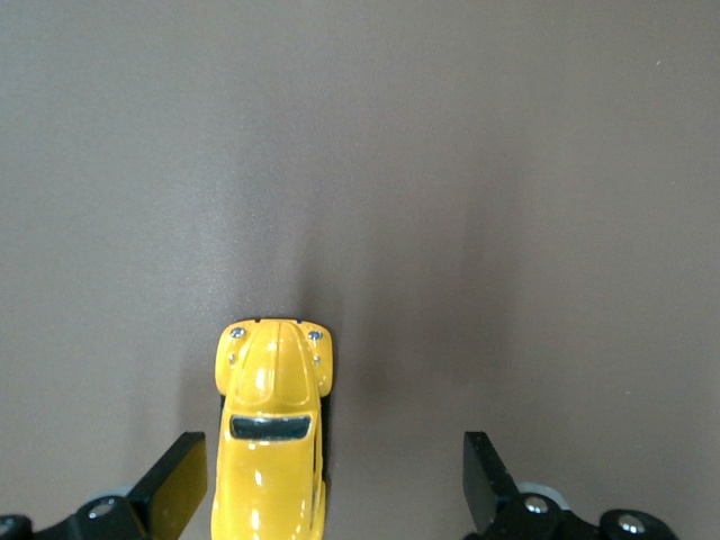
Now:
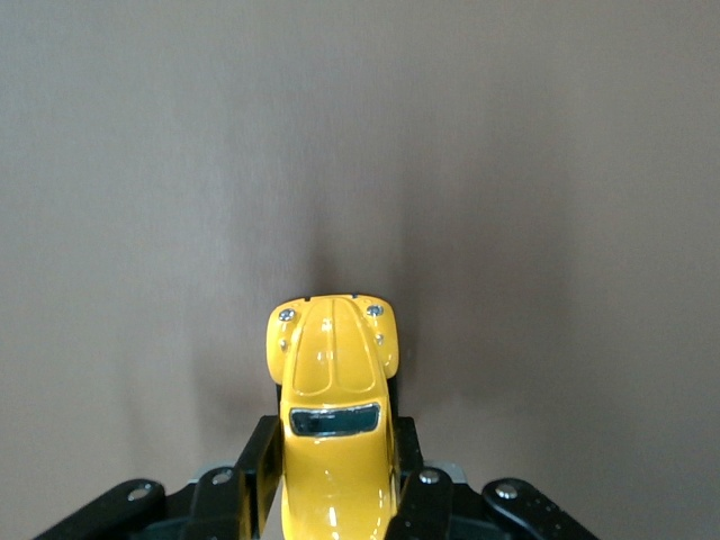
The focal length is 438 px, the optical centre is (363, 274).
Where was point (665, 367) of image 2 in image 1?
[549, 496]
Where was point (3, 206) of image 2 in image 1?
[0, 296]
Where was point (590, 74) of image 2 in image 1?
[510, 252]
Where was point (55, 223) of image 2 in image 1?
[44, 316]
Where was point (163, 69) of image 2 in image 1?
[163, 201]
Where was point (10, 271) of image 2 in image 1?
out of view
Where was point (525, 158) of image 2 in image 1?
[452, 311]
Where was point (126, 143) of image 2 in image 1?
[120, 257]
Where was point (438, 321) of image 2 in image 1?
[364, 438]
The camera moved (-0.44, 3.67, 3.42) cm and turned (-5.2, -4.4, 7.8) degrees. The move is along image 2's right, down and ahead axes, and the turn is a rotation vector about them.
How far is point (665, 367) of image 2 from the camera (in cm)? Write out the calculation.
In image 1: (549, 496)
Lens distortion: small
Without the rotation = (549, 496) rotated by (5.2, 4.4, -7.8) degrees = (608, 427)
Disparity in y = 427 - 367 = 60 px
Pixels from centre = 427 - 274 = 153 px
Depth = (focal length · move down - pixels from centre · move ahead) / disparity = (438 · 3.67 - 153 · 3.42) / 60 = (1607.46 - 523.26) / 60 = 1084.2 / 60 = 18.1 cm
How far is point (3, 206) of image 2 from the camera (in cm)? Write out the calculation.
In image 1: (0, 296)
Lens distortion: small
Without the rotation = (0, 296) rotated by (5.2, 4.4, -7.8) degrees = (58, 300)
Disparity in y = 300 - 206 = 94 px
Pixels from centre = 300 - 274 = 26 px
Depth = (focal length · move down - pixels from centre · move ahead) / disparity = (438 · 3.67 - 26 · 3.42) / 94 = (1607.46 - 88.92) / 94 = 1518.54 / 94 = 16.2 cm
